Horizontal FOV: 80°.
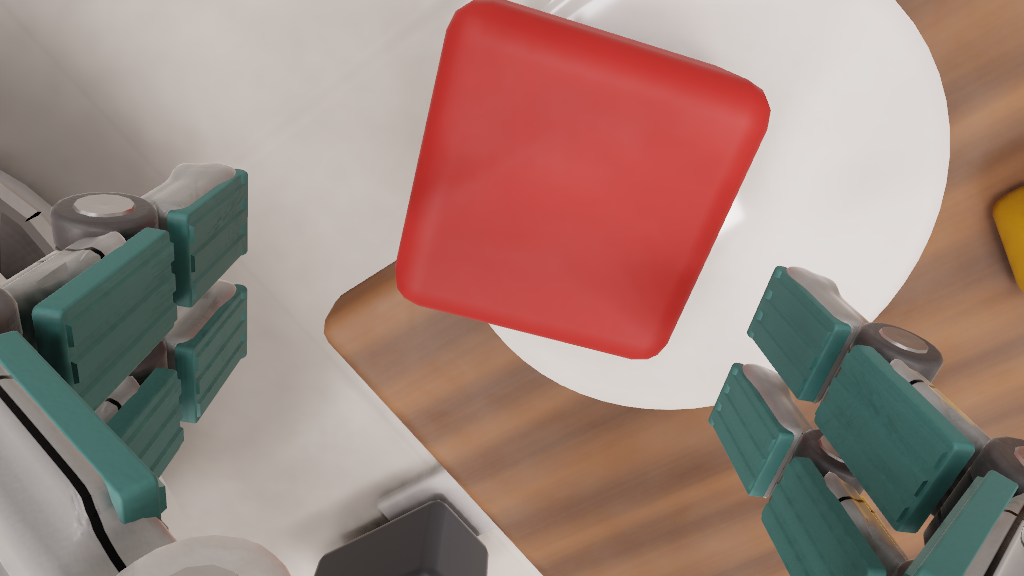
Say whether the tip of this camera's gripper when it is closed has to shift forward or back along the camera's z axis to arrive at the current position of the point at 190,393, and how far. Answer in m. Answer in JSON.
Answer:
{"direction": "back", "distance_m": 0.025}

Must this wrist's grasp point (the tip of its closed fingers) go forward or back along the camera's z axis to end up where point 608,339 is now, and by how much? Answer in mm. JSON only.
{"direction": "forward", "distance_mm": 40}

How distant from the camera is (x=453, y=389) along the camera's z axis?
0.35m

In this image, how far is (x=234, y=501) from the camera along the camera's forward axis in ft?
4.96

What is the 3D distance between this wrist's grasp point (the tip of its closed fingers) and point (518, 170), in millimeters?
40

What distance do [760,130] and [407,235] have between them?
10.1 cm

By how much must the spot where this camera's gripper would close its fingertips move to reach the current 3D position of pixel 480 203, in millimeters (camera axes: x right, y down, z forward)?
(-7, -28, 21)

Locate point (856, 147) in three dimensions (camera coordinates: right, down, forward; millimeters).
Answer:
(118, -48, 211)

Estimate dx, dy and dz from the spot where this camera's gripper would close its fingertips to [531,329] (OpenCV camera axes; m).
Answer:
(0.008, 0.008, 0.040)

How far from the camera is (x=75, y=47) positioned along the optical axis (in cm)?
104.5

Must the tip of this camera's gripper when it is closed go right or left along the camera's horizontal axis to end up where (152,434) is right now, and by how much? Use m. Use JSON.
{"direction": "left", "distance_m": 0.061}

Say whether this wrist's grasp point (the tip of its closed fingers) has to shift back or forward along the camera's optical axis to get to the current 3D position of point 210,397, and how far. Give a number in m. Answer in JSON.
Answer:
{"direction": "back", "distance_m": 0.018}

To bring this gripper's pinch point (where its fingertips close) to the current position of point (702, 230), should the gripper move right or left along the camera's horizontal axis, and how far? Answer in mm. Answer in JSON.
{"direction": "right", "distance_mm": 55}

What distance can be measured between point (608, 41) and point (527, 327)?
84mm

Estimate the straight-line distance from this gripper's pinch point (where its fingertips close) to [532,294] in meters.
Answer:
0.03

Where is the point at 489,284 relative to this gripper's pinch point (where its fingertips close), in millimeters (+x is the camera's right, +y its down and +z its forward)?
(-5, -6, 32)

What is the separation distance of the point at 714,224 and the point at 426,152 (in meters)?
0.08

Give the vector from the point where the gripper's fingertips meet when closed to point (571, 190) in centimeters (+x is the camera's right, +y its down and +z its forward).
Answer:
(1.8, -3.2, 1.9)

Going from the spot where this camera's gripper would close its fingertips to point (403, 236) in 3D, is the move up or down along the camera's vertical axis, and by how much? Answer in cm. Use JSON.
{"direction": "up", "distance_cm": 2.0}

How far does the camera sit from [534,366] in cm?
25.8
